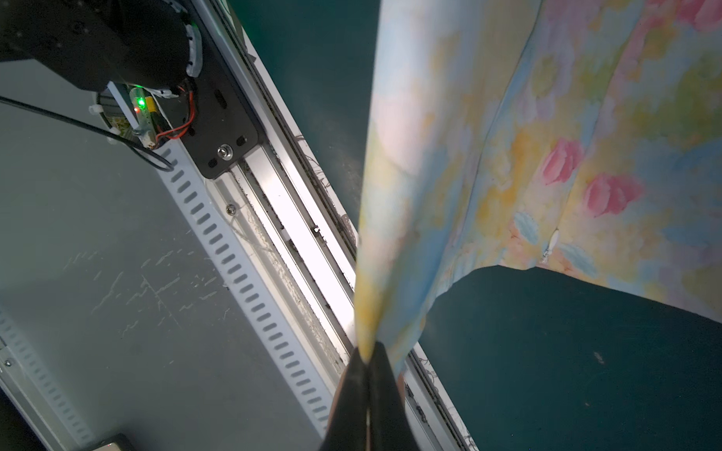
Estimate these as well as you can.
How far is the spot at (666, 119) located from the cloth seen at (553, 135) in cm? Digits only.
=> 6.2
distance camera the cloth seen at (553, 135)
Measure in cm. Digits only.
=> 17.2
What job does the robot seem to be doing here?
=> Handling or lifting a piece of fabric
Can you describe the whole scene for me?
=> A gripper at the bottom of the view meets a pastel fabric with pink flowers, which hangs over a dark green surface. On the left are metal rails, a strip of slotted pale plastic and a scuffed grey surface. At the top left there is dark machinery with a small circuit board, a lit green light and some wires.
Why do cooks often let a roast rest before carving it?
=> Resting helps the meat hold on to more of its juices when it is cut.
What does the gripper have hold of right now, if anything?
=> It is pinching the end of a pastel floral cloth.
